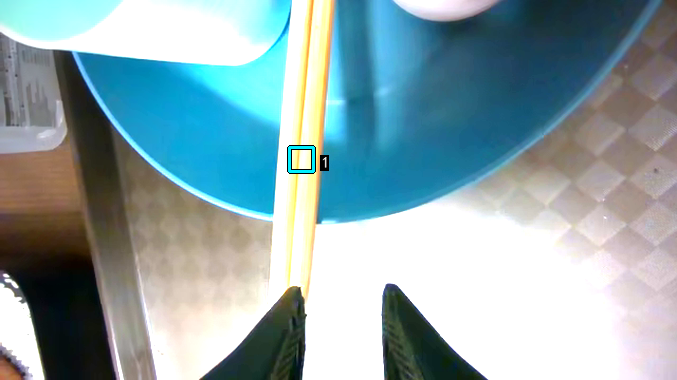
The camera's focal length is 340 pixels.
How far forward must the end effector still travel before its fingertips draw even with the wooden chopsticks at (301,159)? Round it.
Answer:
3 centimeters
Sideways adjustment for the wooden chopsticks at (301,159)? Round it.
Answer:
1 centimeter left
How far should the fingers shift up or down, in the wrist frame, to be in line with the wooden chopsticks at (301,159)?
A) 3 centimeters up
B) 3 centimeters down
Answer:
A
